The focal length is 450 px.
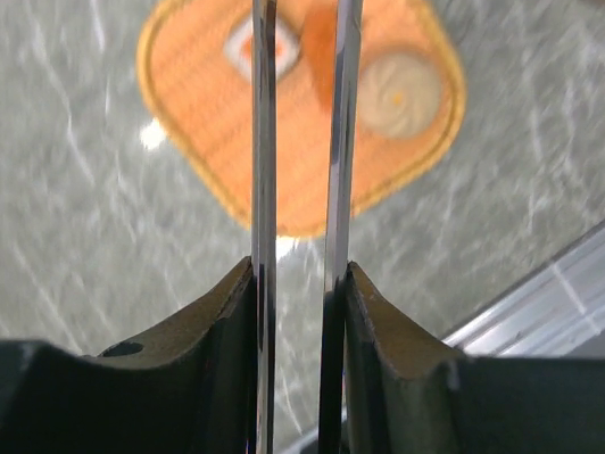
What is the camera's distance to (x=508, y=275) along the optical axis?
0.384 meters

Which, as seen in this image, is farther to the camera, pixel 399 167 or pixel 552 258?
pixel 552 258

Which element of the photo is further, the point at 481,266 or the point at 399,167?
the point at 481,266

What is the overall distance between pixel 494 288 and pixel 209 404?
369 mm

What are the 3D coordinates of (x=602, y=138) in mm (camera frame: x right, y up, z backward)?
(238, 70, -339)

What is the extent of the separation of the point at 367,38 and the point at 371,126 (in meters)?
0.063

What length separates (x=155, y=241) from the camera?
1.239 ft

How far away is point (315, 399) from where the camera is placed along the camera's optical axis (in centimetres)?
43.8

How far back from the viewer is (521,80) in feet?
1.064

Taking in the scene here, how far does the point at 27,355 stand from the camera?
0.114ft

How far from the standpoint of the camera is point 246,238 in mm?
375

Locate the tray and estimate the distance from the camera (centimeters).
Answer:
(198, 110), 32.2 centimeters

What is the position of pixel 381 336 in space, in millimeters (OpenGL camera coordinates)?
(15, -20, -83)

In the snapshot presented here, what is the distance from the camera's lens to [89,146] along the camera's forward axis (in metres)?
0.349

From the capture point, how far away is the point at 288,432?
453 mm

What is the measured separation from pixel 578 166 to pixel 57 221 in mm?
428

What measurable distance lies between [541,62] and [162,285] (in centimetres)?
35.4

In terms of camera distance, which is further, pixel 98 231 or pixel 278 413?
pixel 278 413
